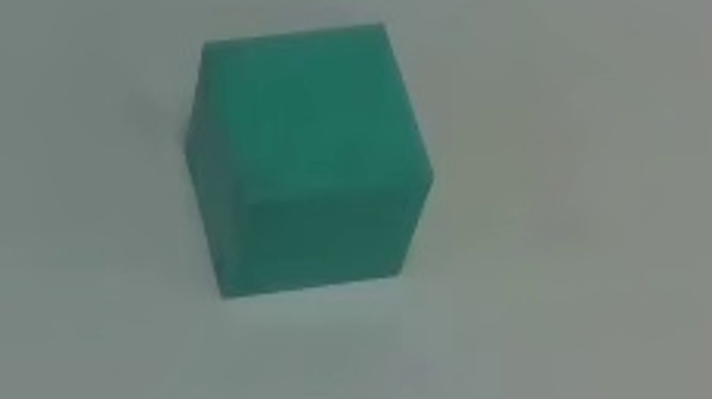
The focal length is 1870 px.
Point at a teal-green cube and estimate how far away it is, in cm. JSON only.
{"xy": [308, 159], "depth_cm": 37.4}
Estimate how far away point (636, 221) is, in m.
0.42
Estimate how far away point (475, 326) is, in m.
0.40
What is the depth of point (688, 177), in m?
0.43
